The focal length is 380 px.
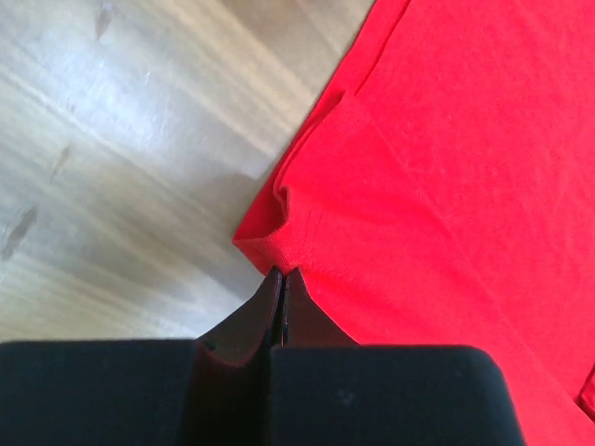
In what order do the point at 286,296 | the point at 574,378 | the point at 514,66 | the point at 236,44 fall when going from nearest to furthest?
the point at 286,296 < the point at 236,44 < the point at 514,66 < the point at 574,378

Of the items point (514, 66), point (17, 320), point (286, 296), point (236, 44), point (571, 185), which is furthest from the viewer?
point (571, 185)

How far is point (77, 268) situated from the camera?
0.163 meters

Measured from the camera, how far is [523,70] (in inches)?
10.48

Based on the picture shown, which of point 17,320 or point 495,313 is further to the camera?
point 495,313

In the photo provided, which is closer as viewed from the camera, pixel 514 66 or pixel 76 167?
pixel 76 167

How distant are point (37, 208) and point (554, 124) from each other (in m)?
0.339

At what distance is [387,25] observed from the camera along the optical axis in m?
0.214

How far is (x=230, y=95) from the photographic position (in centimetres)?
18.2

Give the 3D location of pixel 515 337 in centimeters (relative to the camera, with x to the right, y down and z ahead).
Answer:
(17.4, 9.1, 29.8)

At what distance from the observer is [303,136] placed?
19.9 centimetres

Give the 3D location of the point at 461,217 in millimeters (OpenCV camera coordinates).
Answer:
(113, -4, 261)

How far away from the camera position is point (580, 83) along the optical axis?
295 mm

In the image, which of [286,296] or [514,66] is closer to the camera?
[286,296]

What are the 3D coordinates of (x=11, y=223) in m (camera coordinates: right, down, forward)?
(-0.114, 0.000, 0.151)

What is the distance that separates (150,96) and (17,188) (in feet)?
0.212

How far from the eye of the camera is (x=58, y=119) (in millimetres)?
154

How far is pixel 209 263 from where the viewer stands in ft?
0.618

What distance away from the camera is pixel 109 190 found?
0.542 feet

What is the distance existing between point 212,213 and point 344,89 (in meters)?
0.098

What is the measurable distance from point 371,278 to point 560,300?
20.9 centimetres

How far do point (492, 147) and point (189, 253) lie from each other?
0.216 m

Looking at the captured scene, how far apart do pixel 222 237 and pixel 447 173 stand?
15.5 centimetres
